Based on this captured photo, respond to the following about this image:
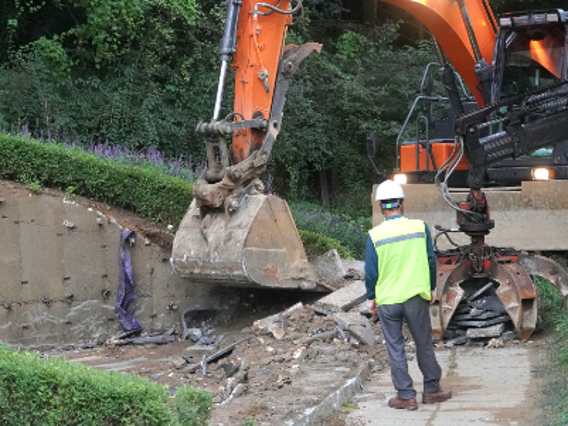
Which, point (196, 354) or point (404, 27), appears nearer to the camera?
point (196, 354)

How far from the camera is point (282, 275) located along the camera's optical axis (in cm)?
1034

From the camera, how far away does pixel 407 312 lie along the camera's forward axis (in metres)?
7.96

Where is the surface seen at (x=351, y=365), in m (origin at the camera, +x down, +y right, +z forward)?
(1.32, 0.58, 9.15)

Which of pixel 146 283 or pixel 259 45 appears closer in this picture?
pixel 259 45

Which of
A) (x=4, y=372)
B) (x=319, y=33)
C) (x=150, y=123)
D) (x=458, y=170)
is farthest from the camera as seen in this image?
(x=319, y=33)

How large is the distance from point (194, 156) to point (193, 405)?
41.5ft

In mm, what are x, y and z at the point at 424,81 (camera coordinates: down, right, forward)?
(-1395, 1480, 11152)

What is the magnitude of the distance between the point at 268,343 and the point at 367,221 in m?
9.19

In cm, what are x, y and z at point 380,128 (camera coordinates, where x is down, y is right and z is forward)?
(-165, 187, 2048)

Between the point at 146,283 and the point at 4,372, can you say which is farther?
the point at 146,283

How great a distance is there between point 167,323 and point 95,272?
1.07m

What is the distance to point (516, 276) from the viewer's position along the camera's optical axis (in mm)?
9849

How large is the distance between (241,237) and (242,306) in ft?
8.21

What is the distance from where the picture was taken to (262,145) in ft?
33.0

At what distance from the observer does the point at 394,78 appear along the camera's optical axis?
20926mm

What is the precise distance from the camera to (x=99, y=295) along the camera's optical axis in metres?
12.7

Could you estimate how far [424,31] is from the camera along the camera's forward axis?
25134 millimetres

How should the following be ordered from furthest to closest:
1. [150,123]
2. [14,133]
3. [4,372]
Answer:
[150,123] > [14,133] > [4,372]

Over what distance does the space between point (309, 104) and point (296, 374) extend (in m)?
11.7

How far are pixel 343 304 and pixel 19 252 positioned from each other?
413cm

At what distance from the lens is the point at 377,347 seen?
9.95 meters

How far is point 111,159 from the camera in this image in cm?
1352
